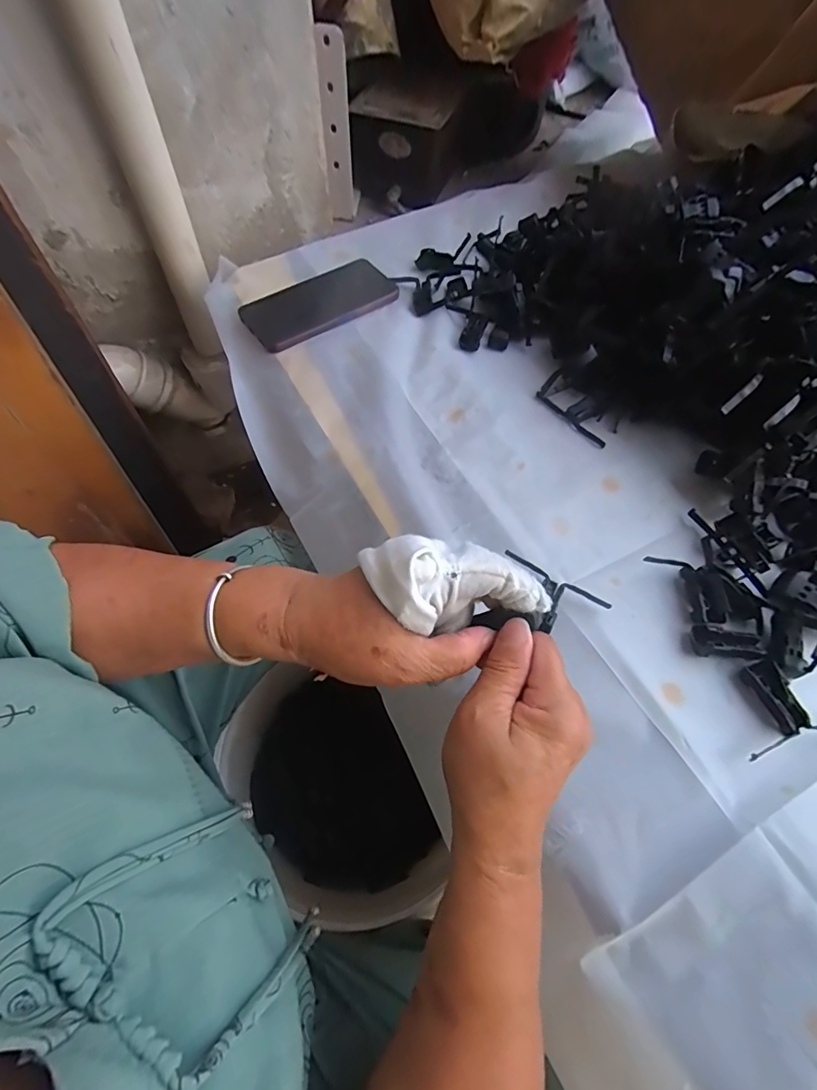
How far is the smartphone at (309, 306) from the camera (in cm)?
52.6
